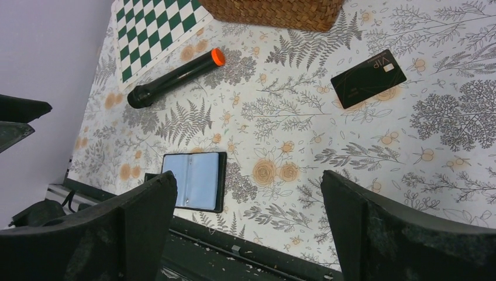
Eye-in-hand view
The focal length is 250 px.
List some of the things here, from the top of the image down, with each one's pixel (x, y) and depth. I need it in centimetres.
green white checkered board: [146, 31], 64.6 cm
black VIP card: [379, 73], 34.1 cm
black microphone: [142, 96], 53.3 cm

